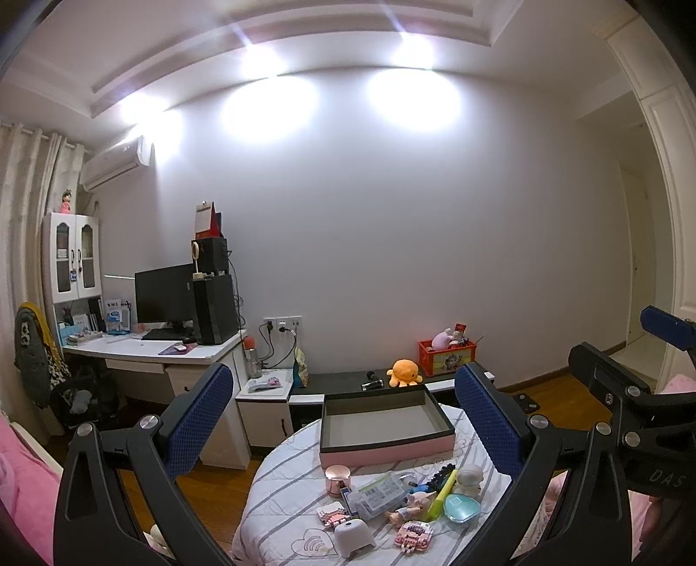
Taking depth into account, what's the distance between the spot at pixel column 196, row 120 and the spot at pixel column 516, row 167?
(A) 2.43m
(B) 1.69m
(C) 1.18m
A

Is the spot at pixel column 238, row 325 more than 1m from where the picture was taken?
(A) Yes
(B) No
A

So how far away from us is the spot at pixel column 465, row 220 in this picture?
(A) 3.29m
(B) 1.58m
B

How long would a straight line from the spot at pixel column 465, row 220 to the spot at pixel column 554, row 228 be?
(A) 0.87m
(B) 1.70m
A

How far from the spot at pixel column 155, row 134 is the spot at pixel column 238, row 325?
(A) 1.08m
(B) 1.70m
B

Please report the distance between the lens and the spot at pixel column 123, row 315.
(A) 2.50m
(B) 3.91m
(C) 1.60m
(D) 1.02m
C

